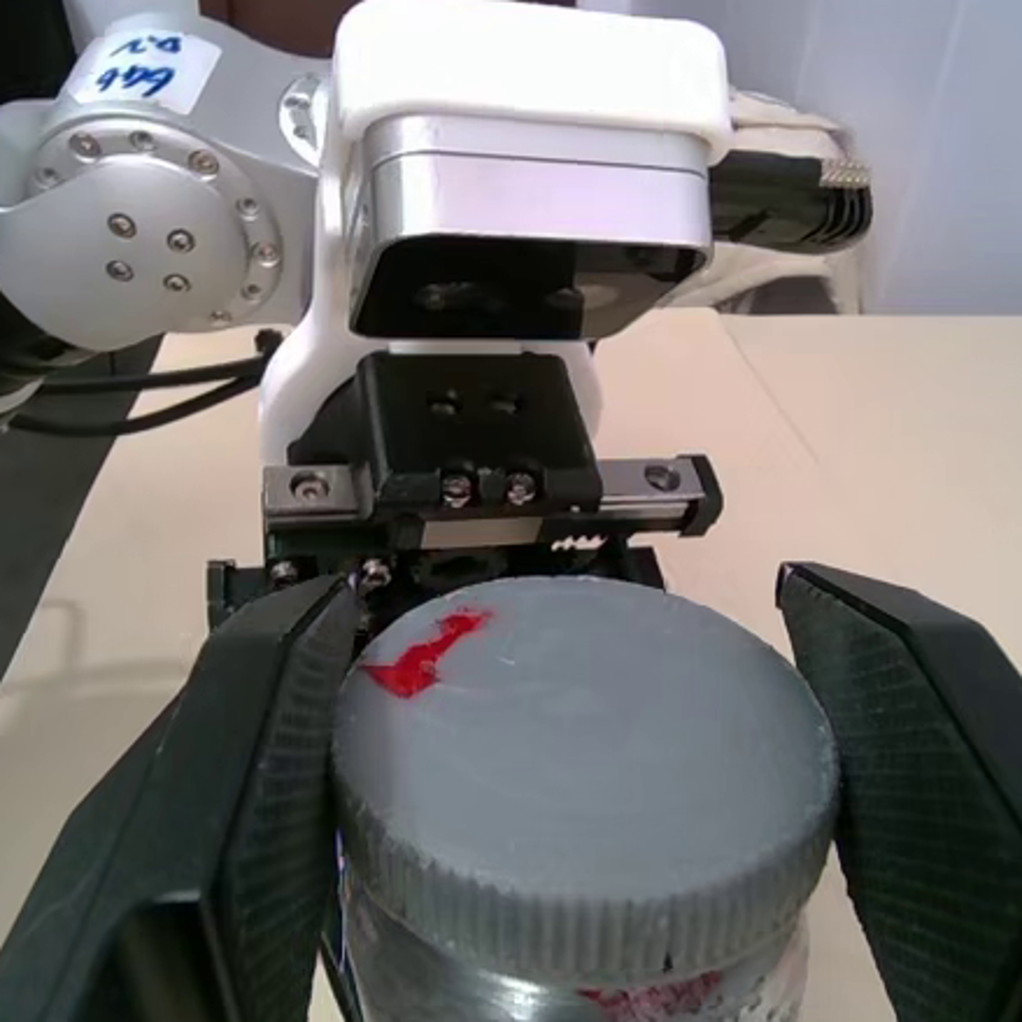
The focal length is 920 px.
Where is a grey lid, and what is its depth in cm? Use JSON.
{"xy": [573, 767], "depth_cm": 7.9}
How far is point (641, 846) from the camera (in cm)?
7.2
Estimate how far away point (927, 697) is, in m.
0.071
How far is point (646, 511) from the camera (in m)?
0.164
